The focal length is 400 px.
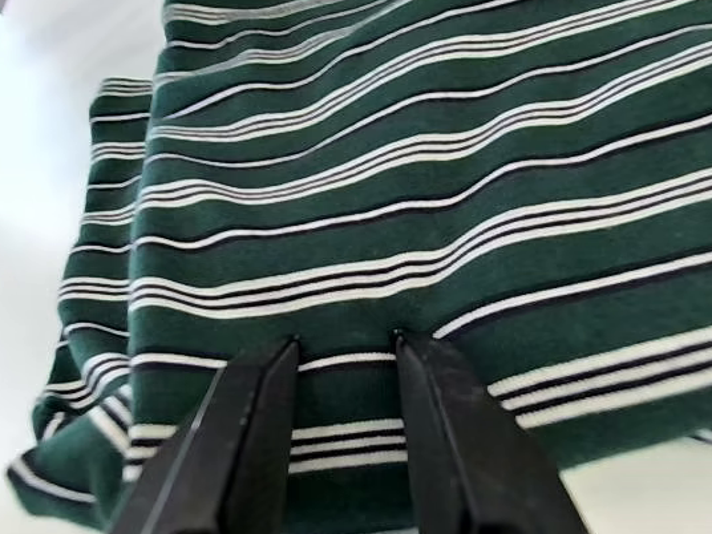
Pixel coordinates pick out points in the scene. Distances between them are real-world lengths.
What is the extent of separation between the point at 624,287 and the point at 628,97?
0.189ft

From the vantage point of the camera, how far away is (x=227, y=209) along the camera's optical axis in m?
0.134

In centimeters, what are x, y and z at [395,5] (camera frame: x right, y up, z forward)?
(1.6, 10.2, 16.6)

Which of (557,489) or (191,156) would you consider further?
(191,156)

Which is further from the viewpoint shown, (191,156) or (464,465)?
(191,156)

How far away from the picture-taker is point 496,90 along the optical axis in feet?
0.419

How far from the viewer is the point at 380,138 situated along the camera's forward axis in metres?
0.134

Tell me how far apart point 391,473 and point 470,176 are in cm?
8.3

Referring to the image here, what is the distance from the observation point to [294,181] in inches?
5.33

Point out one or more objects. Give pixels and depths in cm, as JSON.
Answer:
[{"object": "folded cloth", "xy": [446, 148], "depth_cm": 12.5}]

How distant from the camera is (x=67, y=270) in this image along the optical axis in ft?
0.489

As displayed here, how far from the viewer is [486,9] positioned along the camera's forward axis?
14.3 centimetres

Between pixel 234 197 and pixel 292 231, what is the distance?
31 millimetres

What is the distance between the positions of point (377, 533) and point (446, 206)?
0.084 metres

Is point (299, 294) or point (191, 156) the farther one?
point (191, 156)

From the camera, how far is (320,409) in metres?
0.093

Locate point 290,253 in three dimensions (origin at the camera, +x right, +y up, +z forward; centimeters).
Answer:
(-1.9, 0.4, 11.6)

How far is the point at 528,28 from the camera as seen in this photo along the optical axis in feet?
0.440
